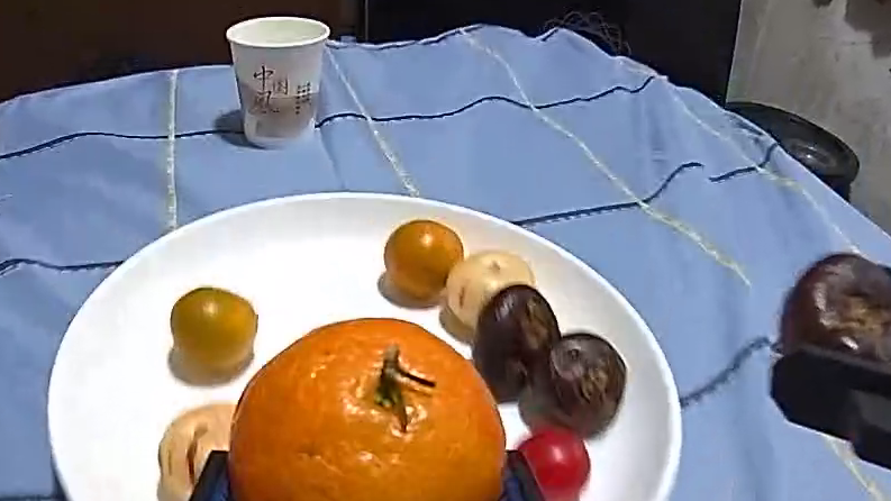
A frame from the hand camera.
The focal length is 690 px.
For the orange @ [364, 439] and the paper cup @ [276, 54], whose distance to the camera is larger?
paper cup

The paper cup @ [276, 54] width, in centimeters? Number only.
5.9

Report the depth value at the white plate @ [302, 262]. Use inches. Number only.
14.2

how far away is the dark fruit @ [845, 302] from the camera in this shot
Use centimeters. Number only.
12.5

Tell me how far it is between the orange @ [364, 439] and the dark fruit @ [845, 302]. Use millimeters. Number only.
111

